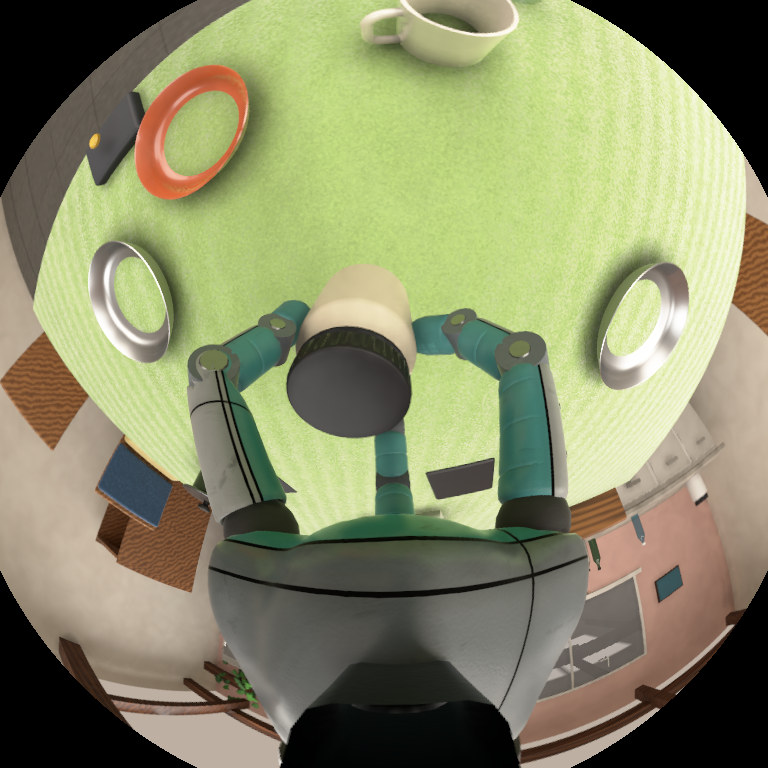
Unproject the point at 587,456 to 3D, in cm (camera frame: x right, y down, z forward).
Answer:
(61.7, 22.0, 58.8)

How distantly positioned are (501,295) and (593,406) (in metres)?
0.382

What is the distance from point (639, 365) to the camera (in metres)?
0.338

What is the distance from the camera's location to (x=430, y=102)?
0.465 feet

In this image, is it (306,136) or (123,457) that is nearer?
(306,136)

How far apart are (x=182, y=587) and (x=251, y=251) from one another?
108.03 inches

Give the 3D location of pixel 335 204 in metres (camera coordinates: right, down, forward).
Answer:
(-0.051, -0.190, 0.223)

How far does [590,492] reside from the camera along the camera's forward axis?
832 millimetres

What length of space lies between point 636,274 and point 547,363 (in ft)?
1.223

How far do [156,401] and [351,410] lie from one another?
0.610 m

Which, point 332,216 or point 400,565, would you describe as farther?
point 332,216

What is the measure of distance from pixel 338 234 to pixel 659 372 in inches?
29.30

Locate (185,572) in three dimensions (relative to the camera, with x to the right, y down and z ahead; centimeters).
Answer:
(-179.0, 170.0, 137.2)

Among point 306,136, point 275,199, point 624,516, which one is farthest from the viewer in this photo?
point 624,516

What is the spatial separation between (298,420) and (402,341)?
396mm

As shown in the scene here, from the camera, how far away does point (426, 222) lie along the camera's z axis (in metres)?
0.237

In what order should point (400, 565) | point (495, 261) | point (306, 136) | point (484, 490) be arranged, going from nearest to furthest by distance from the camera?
point (400, 565), point (306, 136), point (495, 261), point (484, 490)

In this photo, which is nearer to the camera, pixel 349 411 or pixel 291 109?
pixel 349 411

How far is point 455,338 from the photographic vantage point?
0.322 feet

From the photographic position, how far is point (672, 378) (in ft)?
1.242

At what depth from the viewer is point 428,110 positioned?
0.149 m

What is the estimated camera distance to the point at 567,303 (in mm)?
290

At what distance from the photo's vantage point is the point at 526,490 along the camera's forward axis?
4.7 cm
